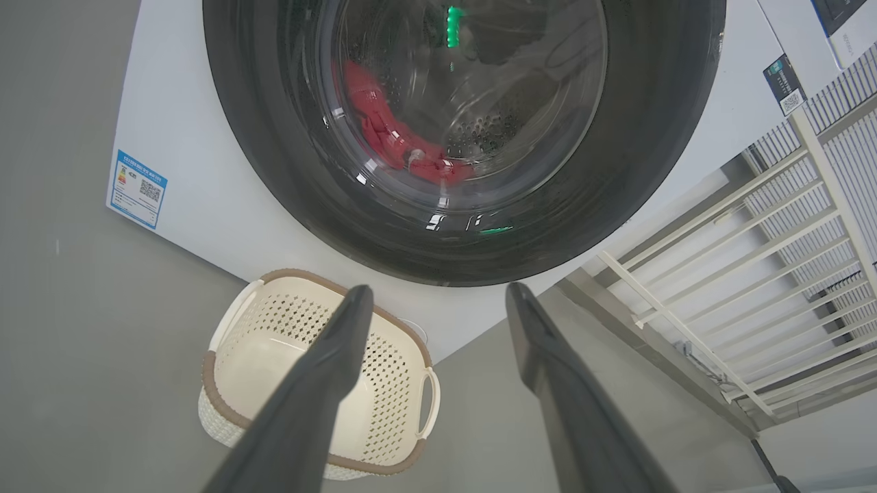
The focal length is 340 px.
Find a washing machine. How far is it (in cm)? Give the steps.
Location: (409, 148)
Opposite edges: (109, 180), (701, 180)
Span in pixels = 701 − 109 = 592 px
Actual span ≈ 79.0 cm
Distance = focal length × actual span / span in pixels = 340 × 79.0 / 592 = 45.4 cm
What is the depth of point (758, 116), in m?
0.347
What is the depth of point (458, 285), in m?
0.466
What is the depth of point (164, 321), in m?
0.465
